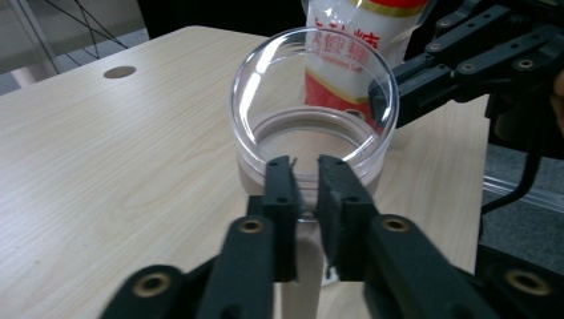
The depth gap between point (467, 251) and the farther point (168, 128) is 4.8 inches.
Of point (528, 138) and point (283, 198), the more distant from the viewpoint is point (528, 138).
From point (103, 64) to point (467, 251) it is 21.9 inches.
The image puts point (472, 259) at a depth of 8.1 inches.
